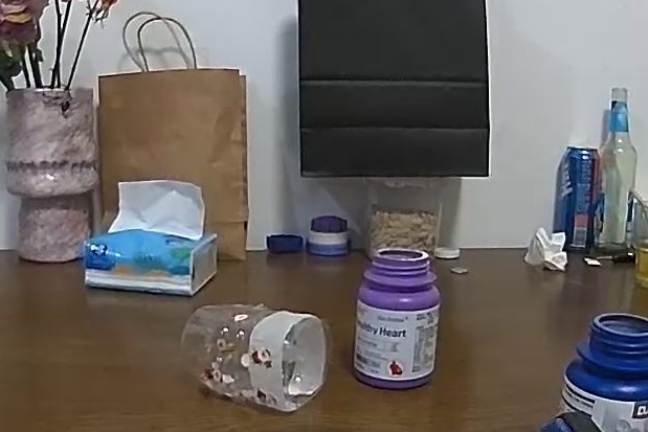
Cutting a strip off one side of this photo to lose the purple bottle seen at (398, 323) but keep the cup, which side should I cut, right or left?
right
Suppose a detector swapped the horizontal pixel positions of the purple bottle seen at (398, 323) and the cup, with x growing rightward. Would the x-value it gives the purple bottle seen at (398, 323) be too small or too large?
too small
